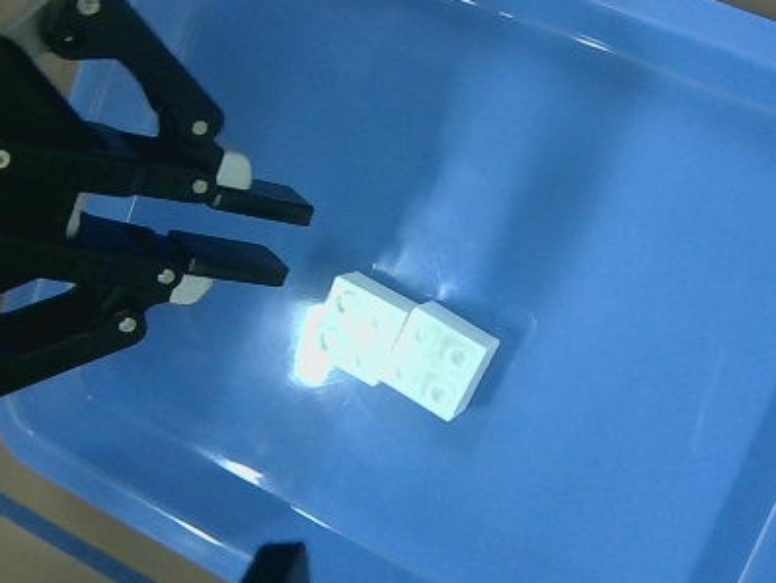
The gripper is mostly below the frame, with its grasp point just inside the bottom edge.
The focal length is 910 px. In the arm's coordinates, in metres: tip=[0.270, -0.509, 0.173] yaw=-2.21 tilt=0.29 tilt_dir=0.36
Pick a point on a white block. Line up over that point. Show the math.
White block: at (441, 355)
Spot straight below the gripper: (666, 405)
Offset right in the picture ~ -0.080 m
Offset up in the picture ~ 0.020 m
Picture right, in the arm's axes = (cos(yaw), sin(yaw)) = (cos(-2.21), sin(-2.21)) = (-0.597, -0.803)
Picture up, in the arm's axes = (-sin(yaw), cos(yaw)) = (0.803, -0.597)
Move = offset right * picture right + offset up * picture up = -0.080 * (-0.597, -0.803) + 0.020 * (0.803, -0.597) = (0.064, 0.052) m
Target = tip + move = (0.270, -0.509) + (0.064, 0.052) = (0.334, -0.457) m
Distance to move = sqrt(0.064**2 + 0.052**2) = 0.082 m
Lined up to begin with (within 0.02 m)? 0.082 >= 0.02, so no
